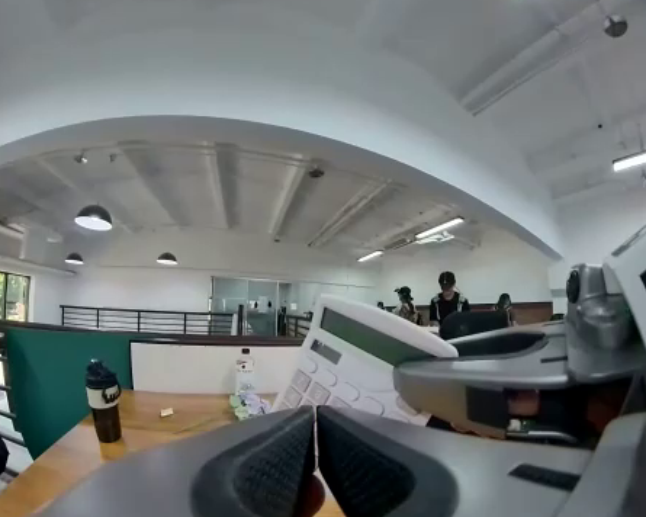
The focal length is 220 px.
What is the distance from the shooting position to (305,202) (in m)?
4.589

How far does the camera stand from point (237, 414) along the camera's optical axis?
1.716 ft

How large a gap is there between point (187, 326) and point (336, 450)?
6.297m

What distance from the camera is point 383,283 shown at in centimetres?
571.1

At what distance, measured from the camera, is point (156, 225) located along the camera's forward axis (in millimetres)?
4699

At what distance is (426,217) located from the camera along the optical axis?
4431 millimetres

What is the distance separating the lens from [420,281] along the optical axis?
4990mm

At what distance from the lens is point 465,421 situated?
70 mm

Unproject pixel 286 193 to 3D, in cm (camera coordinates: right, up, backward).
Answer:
(-70.0, 128.7, -430.1)

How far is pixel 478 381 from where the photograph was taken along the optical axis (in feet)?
0.231

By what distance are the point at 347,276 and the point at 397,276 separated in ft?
4.163

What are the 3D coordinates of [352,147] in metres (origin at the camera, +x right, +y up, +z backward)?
(0.181, 0.692, -1.328)

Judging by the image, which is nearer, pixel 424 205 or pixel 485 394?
pixel 485 394

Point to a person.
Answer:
(447,296)

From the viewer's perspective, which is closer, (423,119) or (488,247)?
(423,119)

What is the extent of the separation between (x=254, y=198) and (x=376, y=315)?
4.817 metres

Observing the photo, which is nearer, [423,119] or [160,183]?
[423,119]

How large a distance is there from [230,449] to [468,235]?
5.177m
